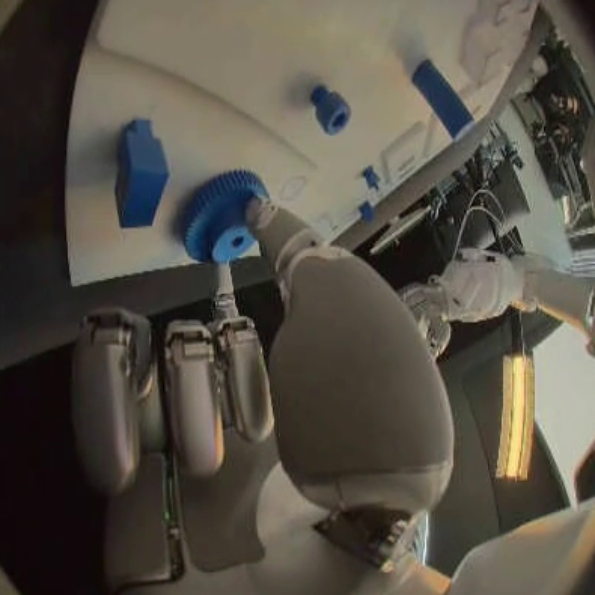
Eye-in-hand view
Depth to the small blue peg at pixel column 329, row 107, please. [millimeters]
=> 82 mm.
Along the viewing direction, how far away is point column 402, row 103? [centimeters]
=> 12.1 cm.
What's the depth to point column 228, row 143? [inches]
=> 3.5 in.
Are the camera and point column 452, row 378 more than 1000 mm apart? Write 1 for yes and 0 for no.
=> 1
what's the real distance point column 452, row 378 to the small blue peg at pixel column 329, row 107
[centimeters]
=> 308.0 cm.
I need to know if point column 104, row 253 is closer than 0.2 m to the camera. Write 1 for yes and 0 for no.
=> 1
